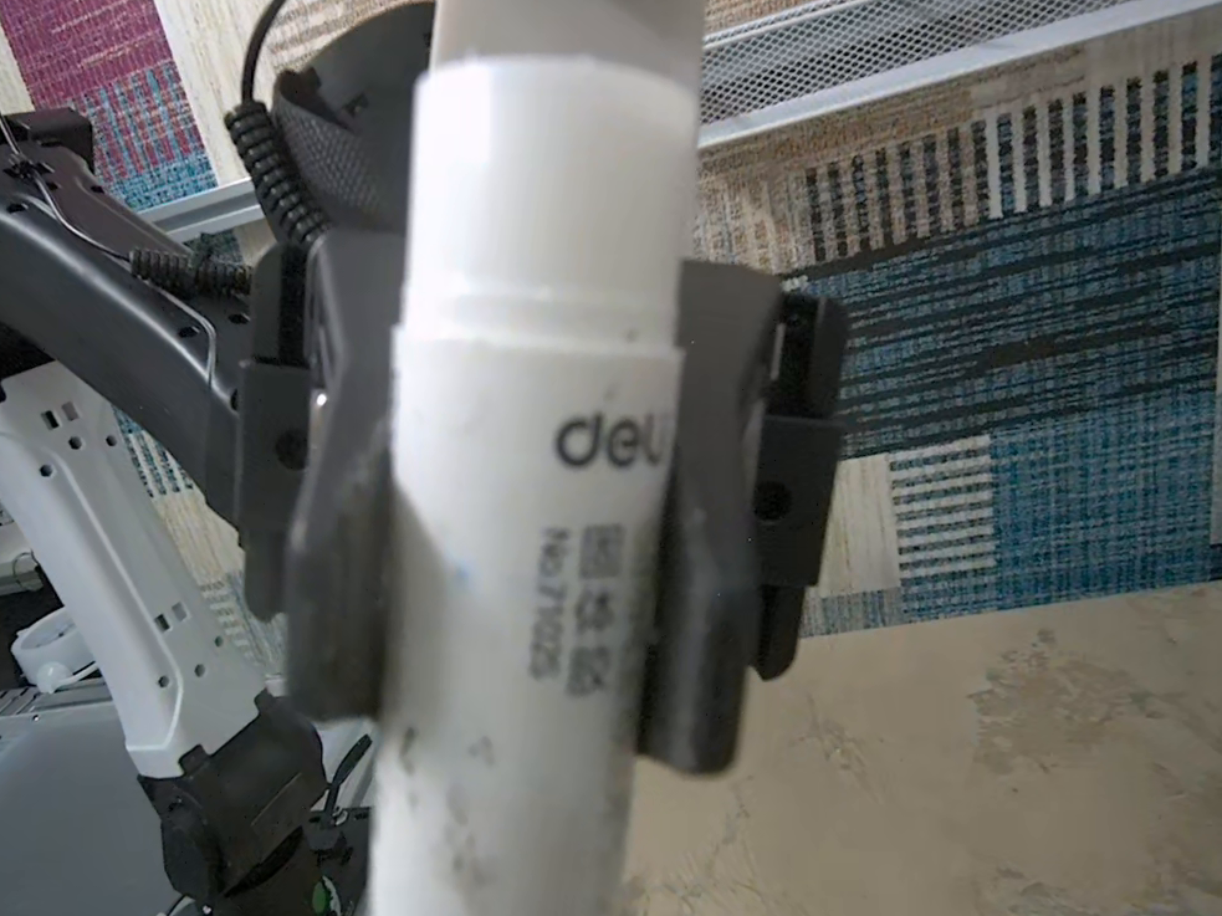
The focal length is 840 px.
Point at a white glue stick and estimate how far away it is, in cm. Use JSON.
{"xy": [555, 163], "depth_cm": 6.0}
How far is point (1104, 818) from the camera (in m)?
0.423
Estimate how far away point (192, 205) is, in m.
0.661
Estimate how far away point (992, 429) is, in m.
0.615
